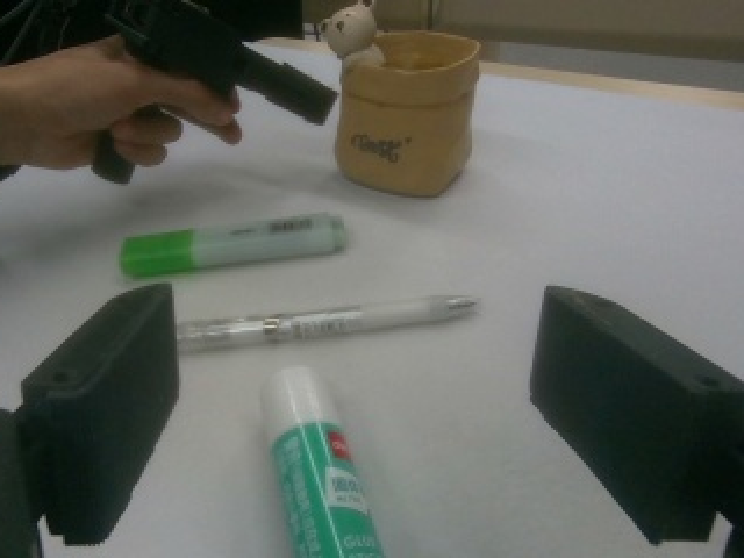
Prompt: I'd like the distance from the camera to the small tan holder. No need to be exact.
Response: ~11 inches

Prompt: What's the distance to the glue stick at [328, 514] from the camera position? No need to be exact.
Response: ~5 inches

Prompt: I want to know how far the marker at [303, 235] is from the camera. No need to be exact.
Response: ~11 inches

Prompt: Let me know whether the marker at [303, 235] exceeds 0.4 inches in width. Write 1 for yes and 0 for no.
Response: 1

Prompt: Looking at the small tan holder, how wide is it? No need to be exact.
Response: ~3 inches

Prompt: Can u tell how long the marker at [303, 235] is
No need to be exact.
Response: ~5 inches

